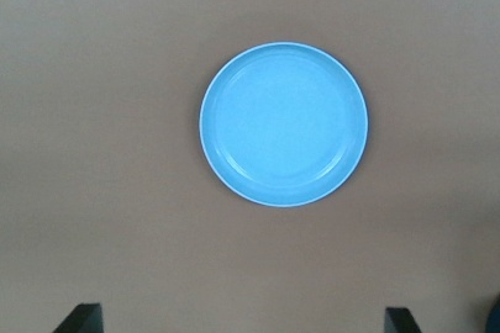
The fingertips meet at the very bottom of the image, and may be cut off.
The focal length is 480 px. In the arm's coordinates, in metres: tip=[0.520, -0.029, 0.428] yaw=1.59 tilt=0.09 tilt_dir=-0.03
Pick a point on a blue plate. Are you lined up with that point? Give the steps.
Blue plate: pixel (283, 115)
Spot straight below the gripper: (268, 121)
Offset right in the picture ~ 0.018 m
Offset up in the picture ~ 0.007 m
Picture right, in the arm's axes = (cos(yaw), sin(yaw)) = (cos(1.59), sin(1.59)) = (-0.019, 1.000)
Picture up, in the arm's axes = (-sin(yaw), cos(yaw)) = (-1.000, -0.019)
Move = offset right * picture right + offset up * picture up = 0.018 * (-0.019, 1.000) + 0.007 * (-1.000, -0.019) = (-0.007, 0.018) m
Goal = tip + move = (0.520, -0.029) + (-0.007, 0.018) = (0.513, -0.011) m
Distance to move = sqrt((-0.007)**2 + 0.018**2) = 0.019 m
Lined up (within 0.02 m)? 0.019 < 0.02, so yes
